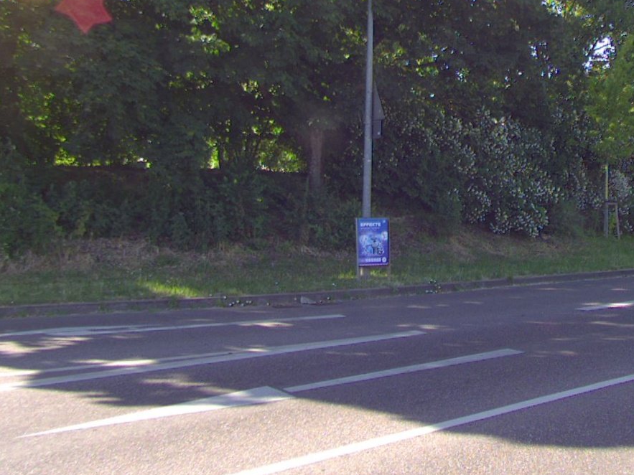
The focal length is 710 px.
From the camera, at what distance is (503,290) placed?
510 inches

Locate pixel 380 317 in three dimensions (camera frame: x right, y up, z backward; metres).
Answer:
(0.90, -1.07, -9.94)

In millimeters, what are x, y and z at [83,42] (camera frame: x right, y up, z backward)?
(-3801, 3089, -11957)

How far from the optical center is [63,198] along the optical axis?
46.2ft

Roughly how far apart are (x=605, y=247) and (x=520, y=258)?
15.4 ft

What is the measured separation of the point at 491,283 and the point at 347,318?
5.31 meters

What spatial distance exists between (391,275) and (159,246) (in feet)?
15.0

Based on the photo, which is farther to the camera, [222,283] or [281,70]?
[281,70]

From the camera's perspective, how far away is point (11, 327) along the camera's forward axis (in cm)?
927

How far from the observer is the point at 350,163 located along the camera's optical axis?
18808 millimetres

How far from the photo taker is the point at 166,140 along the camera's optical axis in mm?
13474

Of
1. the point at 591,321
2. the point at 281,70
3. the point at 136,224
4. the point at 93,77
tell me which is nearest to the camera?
the point at 591,321

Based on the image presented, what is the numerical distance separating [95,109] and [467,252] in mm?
9242

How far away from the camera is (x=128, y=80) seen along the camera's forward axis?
12.2m

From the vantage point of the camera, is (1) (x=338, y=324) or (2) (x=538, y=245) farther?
(2) (x=538, y=245)

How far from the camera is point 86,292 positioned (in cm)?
1120

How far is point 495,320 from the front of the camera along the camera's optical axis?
31.4 feet

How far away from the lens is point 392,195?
19.8 metres

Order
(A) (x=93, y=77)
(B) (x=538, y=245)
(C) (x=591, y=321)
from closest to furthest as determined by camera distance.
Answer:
(C) (x=591, y=321) < (A) (x=93, y=77) < (B) (x=538, y=245)

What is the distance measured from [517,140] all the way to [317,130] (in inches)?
396

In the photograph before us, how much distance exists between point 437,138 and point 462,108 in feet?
5.88

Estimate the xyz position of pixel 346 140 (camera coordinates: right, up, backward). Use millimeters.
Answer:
(822, 2505, -19148)

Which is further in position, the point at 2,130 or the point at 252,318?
the point at 2,130
